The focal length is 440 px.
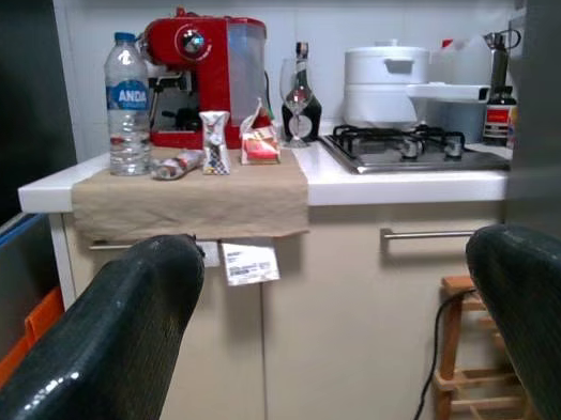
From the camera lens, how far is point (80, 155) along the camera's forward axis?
115.9 cm

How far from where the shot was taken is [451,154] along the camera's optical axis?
709 mm

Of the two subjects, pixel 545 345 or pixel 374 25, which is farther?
pixel 374 25

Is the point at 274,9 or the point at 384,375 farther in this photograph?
the point at 274,9

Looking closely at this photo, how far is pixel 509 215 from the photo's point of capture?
0.62 meters

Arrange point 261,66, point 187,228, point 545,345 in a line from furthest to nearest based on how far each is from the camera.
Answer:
1. point 261,66
2. point 187,228
3. point 545,345

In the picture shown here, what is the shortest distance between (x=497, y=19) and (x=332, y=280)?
84.8 centimetres

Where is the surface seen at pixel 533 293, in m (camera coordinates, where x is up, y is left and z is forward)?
(-0.015, -0.046, 0.077)

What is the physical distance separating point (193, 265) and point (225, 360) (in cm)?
66.3

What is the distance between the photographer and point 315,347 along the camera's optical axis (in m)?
0.71

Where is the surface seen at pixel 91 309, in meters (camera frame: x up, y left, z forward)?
(-0.015, 0.028, 0.068)

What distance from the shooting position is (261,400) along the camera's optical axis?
0.74 meters

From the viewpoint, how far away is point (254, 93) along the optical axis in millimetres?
913

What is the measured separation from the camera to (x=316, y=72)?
110.0 cm

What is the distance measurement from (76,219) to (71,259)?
0.07m

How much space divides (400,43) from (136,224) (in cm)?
81.5

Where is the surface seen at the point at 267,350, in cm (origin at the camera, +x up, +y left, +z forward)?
(-22.6, 2.1, 71.1)

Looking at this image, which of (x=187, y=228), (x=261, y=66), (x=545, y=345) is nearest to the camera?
(x=545, y=345)

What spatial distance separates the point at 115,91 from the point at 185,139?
27.8 centimetres

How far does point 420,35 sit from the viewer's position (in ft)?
3.53

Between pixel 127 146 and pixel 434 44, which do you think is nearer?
pixel 127 146

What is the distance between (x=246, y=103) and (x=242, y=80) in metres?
0.05

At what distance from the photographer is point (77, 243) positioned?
63.9cm
